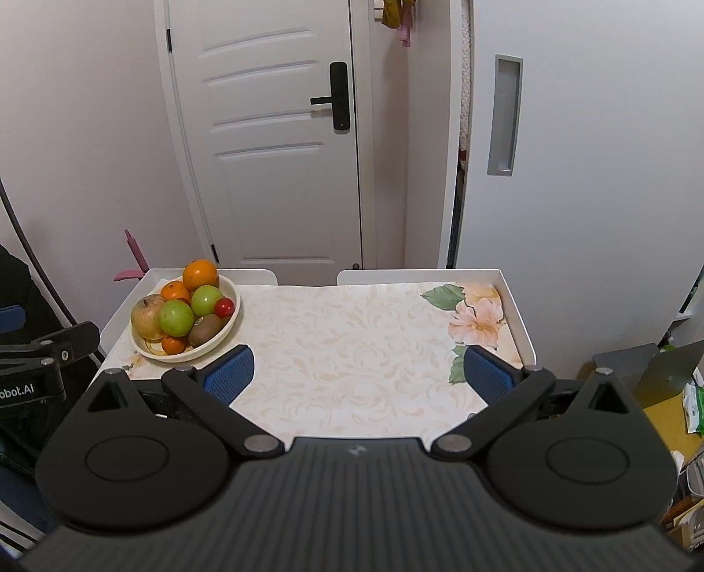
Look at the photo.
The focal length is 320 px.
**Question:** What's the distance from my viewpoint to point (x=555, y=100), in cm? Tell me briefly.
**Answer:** In camera coordinates, point (x=555, y=100) has a depth of 40.0 cm.

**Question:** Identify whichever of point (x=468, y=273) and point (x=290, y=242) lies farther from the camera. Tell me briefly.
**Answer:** From the camera's viewpoint, the farther of point (x=468, y=273) and point (x=290, y=242) is point (x=290, y=242).

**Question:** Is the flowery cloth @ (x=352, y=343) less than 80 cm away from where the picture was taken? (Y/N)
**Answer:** Y

